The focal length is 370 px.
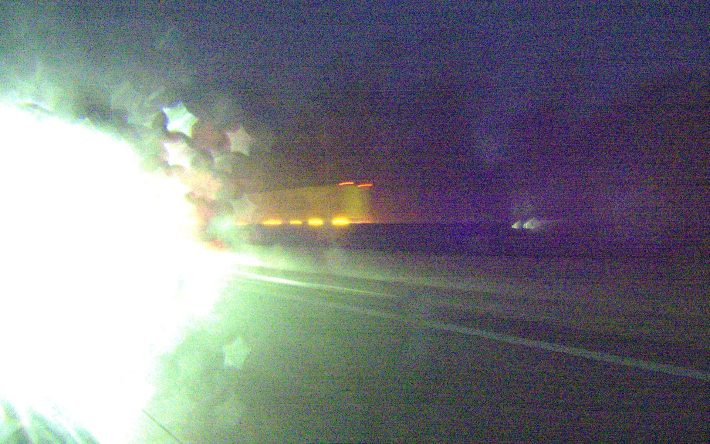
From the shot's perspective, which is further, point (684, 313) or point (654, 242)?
point (654, 242)

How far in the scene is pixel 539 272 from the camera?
571 cm

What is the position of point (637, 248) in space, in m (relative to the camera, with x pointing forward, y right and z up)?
(5.68, 4.43, -0.41)

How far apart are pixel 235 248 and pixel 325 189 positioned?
19755 mm

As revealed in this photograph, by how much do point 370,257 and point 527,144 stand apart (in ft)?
96.6

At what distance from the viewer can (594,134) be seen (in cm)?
2794

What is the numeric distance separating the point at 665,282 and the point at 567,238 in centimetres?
200

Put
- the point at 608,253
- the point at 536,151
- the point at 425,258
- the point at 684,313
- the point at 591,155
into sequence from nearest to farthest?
the point at 684,313 < the point at 608,253 < the point at 425,258 < the point at 591,155 < the point at 536,151

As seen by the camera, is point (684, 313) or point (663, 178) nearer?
point (684, 313)

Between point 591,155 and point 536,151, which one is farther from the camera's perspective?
point 536,151

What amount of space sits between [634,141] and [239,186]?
107 ft

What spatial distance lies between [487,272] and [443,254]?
899mm

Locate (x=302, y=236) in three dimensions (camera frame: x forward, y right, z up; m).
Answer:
(11.24, -1.43, -0.46)

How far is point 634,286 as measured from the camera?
4923 millimetres

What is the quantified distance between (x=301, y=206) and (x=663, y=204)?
27.8 metres

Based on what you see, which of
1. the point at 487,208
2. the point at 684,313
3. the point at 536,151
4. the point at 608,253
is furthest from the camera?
the point at 487,208

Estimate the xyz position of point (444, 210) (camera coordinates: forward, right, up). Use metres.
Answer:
(38.09, 9.81, 1.06)

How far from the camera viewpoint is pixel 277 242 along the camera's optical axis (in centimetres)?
1086

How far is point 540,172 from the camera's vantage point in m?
32.5

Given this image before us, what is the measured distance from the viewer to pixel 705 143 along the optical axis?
2506cm

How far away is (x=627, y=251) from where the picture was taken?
554cm

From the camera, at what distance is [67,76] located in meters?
1.19

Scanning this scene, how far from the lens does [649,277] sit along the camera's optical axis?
4.84 m
